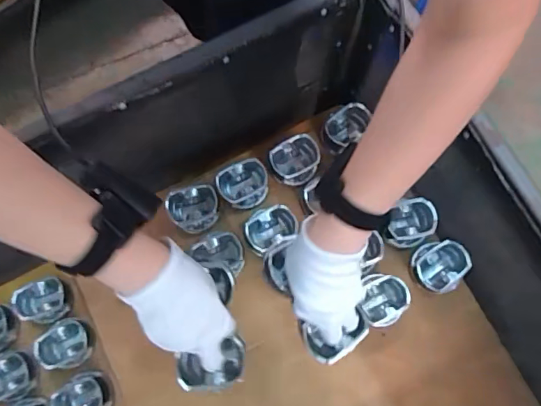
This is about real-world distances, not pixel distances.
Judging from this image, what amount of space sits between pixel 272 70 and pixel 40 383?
2.126ft

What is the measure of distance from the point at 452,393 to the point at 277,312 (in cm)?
27.2

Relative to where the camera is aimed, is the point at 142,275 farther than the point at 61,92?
No

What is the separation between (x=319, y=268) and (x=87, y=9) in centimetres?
114.1

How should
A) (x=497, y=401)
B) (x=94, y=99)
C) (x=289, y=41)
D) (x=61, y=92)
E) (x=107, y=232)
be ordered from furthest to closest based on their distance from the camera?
(x=61, y=92) > (x=289, y=41) > (x=497, y=401) > (x=94, y=99) > (x=107, y=232)

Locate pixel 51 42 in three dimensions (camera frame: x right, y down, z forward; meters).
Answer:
(-0.580, -0.426, 1.223)

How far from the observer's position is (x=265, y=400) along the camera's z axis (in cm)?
67.4

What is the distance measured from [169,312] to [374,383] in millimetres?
388

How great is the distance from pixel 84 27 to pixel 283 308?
3.277 feet

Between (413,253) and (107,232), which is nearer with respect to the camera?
(107,232)

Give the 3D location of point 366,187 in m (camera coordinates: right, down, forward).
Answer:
(0.082, -0.013, 0.393)

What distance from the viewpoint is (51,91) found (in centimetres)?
120.8

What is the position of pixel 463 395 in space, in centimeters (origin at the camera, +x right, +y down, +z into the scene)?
(27.1, 27.1, 64.8)

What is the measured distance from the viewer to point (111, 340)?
66.9cm

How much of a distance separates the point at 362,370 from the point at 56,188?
0.513m

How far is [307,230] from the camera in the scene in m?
0.449

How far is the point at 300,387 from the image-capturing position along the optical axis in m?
0.679

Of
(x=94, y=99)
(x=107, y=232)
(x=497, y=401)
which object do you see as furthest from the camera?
(x=497, y=401)

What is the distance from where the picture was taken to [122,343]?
670 mm

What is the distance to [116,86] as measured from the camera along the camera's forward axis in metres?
0.521

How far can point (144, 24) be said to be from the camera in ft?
4.119

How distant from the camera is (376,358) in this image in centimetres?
68.0

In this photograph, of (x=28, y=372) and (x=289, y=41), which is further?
(x=289, y=41)
